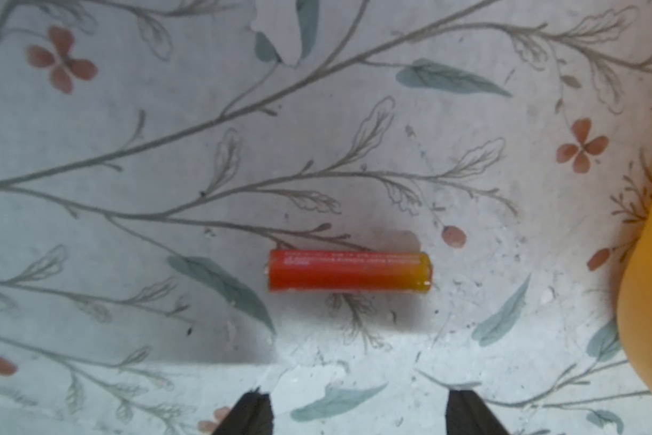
Longest visible extent of the thin orange battery?
Answer: 44 millimetres
